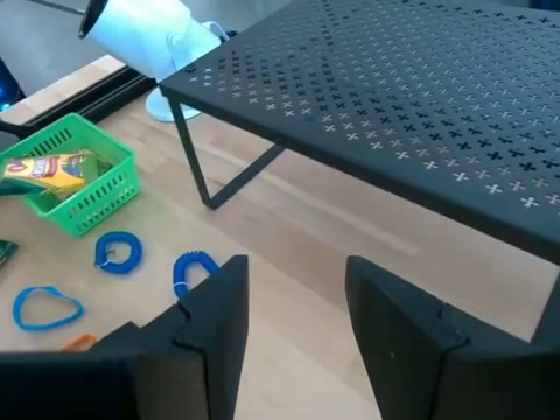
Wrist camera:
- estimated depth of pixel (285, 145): 244 millimetres
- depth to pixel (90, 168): 420 millimetres
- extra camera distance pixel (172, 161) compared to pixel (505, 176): 284 millimetres
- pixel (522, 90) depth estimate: 236 millimetres
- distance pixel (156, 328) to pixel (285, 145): 193 millimetres
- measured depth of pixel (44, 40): 2608 millimetres
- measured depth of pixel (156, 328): 63 millimetres
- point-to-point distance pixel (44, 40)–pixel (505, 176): 3231 millimetres
